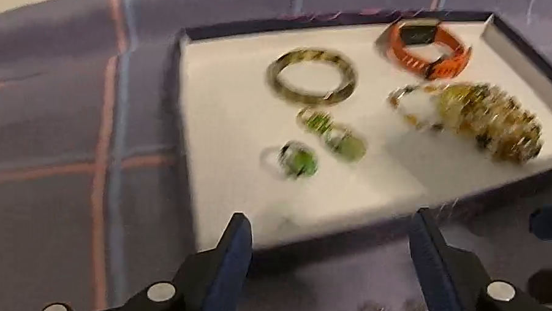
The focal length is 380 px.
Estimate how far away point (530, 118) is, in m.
0.255
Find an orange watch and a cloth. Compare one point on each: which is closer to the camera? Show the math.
Orange watch: pixel (407, 34), depth ≈ 31.6 cm
Cloth: pixel (36, 186), depth ≈ 17.6 cm
Compare the depths: 17.6 < 31.6
Closer: cloth
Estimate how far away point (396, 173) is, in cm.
22.2
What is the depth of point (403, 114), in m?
0.260
